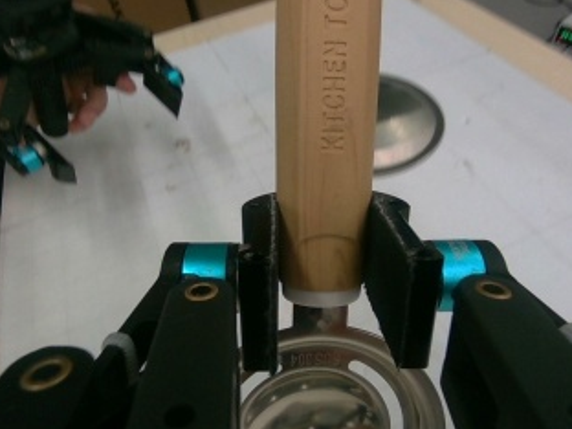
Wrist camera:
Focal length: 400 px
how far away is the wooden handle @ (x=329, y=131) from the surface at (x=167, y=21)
About 1.972 meters
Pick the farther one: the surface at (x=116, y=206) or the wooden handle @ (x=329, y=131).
The surface at (x=116, y=206)
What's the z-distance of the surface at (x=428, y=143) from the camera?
About 0.342 meters
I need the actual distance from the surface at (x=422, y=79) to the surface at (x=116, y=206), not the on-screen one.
About 0.318 meters
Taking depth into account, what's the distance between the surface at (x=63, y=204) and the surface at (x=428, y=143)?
About 0.319 meters
